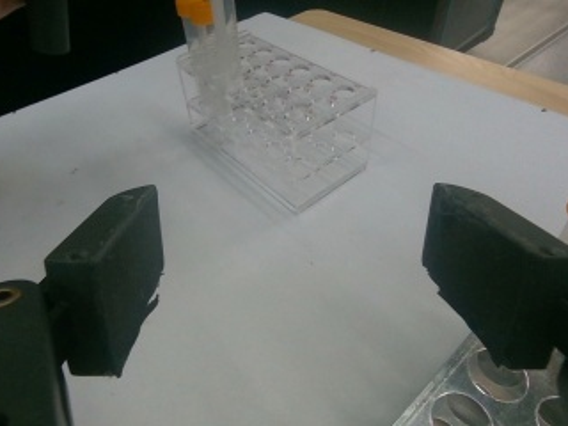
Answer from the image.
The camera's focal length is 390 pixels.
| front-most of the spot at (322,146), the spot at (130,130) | The spot at (322,146) |
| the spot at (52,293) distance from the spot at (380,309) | 20.4 cm |
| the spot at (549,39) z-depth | 205.3 cm |
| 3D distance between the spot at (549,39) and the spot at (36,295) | 260.7 cm |
